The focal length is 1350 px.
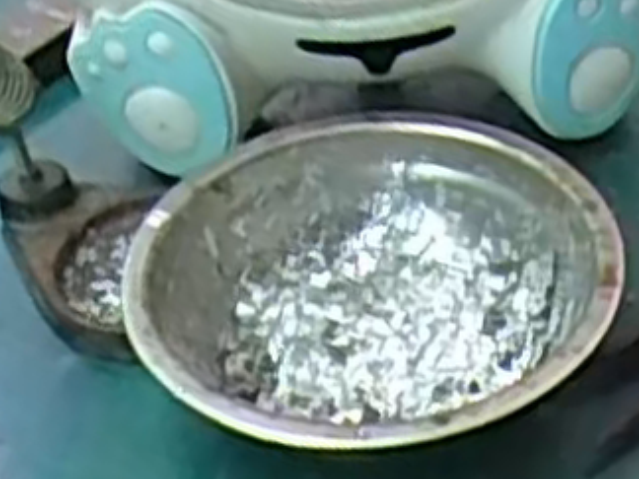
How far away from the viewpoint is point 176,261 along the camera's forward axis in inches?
14.68

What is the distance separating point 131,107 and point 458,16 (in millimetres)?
106

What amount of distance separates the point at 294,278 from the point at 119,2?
10.3cm

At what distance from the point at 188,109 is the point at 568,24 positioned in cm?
12.1

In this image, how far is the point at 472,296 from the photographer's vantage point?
383 millimetres

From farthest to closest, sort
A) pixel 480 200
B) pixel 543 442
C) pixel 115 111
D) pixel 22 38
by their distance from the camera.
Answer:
pixel 22 38 > pixel 115 111 > pixel 480 200 > pixel 543 442

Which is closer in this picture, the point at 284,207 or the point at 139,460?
the point at 139,460

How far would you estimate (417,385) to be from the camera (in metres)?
0.351

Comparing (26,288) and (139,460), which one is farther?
(26,288)

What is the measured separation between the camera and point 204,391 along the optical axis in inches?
12.79

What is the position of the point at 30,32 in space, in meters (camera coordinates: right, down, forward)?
(-0.104, -0.075, 0.501)

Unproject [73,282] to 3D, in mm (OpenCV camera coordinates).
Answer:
(-73, 13, 414)

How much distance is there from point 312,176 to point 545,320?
0.083 meters

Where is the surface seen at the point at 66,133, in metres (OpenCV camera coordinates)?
(-0.083, -0.035, 0.457)

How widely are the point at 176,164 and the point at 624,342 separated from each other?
0.157 m

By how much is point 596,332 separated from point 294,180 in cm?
11.2

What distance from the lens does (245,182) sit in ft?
1.289

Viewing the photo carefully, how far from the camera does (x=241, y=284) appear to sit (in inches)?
15.54

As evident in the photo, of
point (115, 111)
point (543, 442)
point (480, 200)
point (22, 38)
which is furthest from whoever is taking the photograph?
point (22, 38)

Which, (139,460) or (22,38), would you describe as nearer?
(139,460)

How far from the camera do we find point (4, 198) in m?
0.429

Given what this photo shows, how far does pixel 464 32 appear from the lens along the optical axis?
42.3cm

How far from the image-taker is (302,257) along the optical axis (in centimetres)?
40.3
